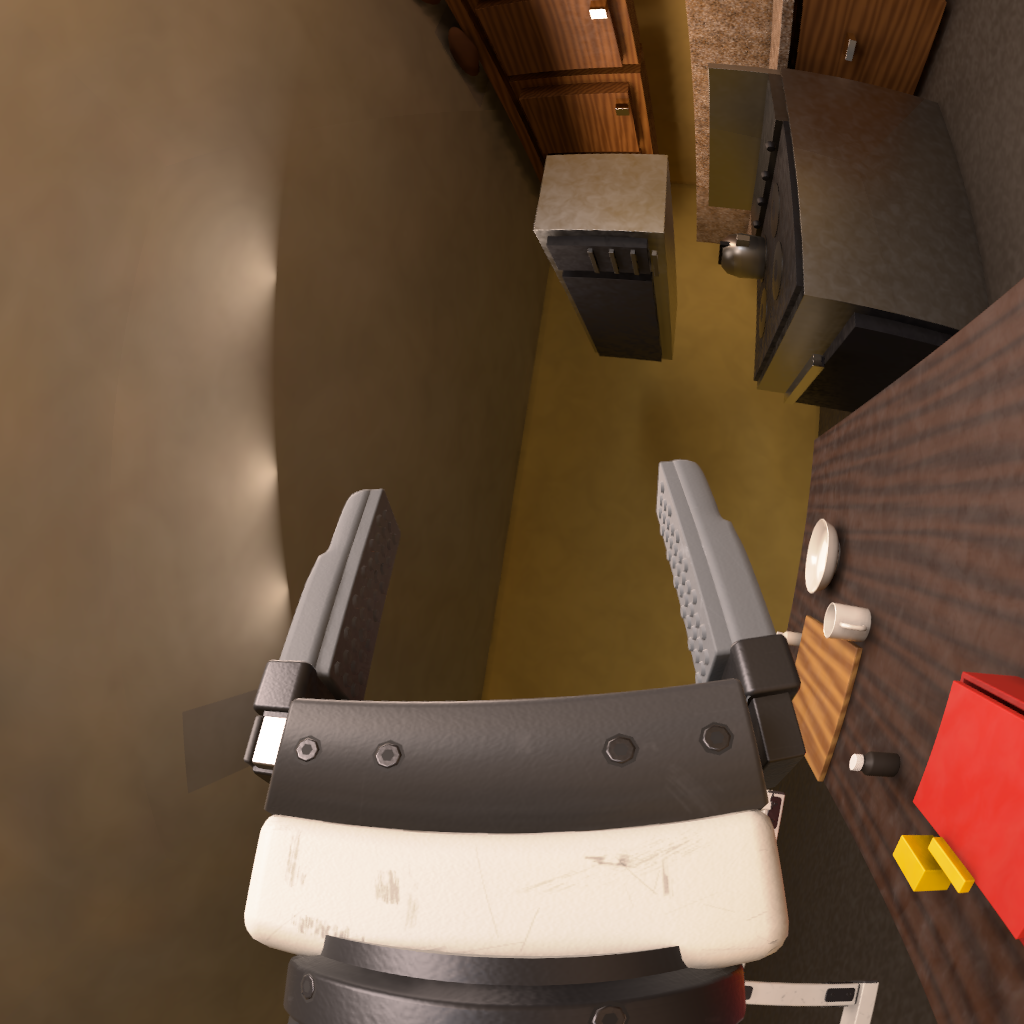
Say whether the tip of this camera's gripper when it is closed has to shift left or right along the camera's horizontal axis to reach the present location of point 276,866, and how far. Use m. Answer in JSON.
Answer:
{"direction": "left", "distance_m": 0.034}

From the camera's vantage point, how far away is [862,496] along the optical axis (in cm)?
111.0

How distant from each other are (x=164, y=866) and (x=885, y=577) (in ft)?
9.568

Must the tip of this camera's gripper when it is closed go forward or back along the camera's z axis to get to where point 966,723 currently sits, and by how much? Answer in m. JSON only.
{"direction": "forward", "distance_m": 0.232}

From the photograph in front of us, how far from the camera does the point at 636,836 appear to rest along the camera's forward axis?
0.051 m

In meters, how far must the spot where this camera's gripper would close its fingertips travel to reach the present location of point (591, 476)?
5.246

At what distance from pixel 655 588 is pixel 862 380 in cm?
318.8

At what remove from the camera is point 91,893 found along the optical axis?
1.161 m

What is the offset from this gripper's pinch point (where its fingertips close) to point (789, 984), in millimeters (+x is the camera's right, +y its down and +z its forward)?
(341, 589, 241)

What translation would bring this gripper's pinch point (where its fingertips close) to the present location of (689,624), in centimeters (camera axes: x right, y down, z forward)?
(3.4, 2.6, -3.2)

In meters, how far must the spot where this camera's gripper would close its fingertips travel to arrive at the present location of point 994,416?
0.831

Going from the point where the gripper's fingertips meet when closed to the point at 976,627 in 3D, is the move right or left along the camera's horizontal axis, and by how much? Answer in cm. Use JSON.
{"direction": "right", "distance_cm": 67.2}

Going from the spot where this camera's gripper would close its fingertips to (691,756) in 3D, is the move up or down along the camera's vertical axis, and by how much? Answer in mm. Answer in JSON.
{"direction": "down", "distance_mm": 35}

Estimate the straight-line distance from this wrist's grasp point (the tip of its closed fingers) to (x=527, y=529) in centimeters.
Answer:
536.4

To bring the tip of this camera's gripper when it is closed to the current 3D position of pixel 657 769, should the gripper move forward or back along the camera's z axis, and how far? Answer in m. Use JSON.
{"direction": "back", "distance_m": 0.073}

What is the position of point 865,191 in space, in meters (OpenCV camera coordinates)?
(1.615, -1.464, 1.617)

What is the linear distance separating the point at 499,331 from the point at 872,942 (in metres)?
5.087

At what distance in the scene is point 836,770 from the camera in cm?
89.4

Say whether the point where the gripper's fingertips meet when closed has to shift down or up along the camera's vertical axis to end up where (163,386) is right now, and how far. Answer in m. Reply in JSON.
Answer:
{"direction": "up", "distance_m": 0.458}

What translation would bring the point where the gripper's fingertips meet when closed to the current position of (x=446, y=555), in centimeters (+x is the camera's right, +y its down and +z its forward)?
(-53.9, 36.0, 402.7)
